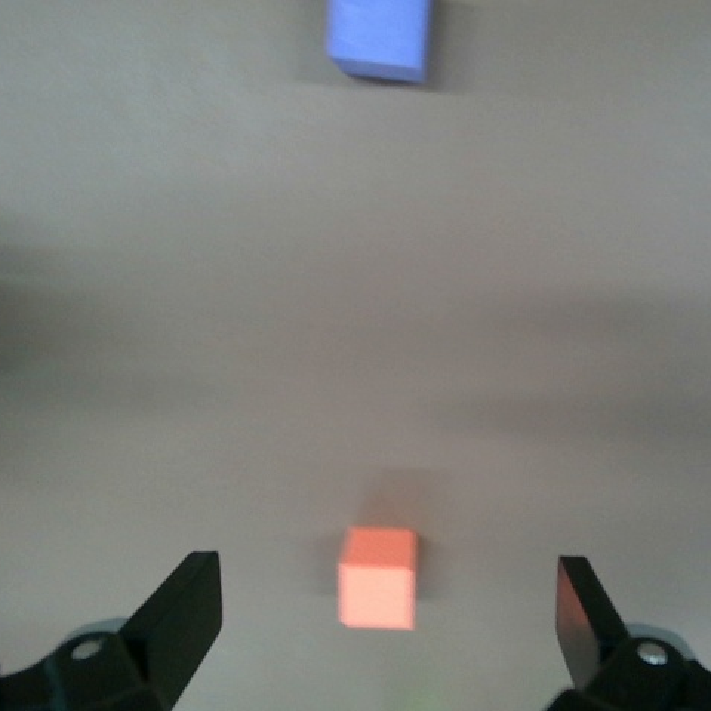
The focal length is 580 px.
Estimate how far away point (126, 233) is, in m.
0.463
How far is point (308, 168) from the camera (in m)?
0.448
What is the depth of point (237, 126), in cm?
43.8
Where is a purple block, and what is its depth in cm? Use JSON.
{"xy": [381, 36], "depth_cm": 36.3}
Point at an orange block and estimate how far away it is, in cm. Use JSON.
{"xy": [379, 575], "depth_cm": 49.4}
